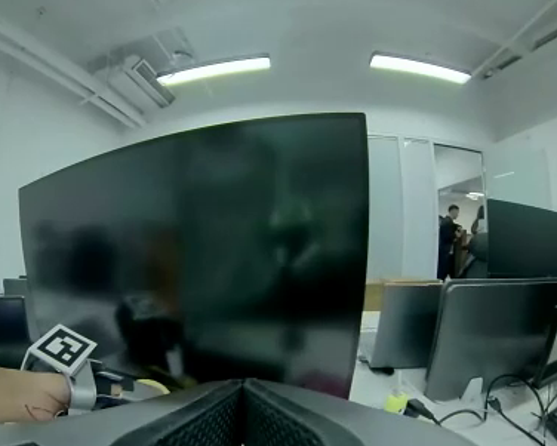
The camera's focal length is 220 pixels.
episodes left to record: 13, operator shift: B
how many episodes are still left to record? 13 episodes
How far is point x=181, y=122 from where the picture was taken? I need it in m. 2.88 meters
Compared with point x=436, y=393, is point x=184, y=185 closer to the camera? yes
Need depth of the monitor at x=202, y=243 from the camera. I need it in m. 0.24 meters
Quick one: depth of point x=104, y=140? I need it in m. 2.53 meters
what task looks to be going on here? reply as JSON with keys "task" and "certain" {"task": "unclear, the gripper is facing a large dark screen", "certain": false}
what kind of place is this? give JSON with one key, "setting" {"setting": "indoor office or lab"}
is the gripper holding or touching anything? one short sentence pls It doesn't appear to be holding anything that can be seen.
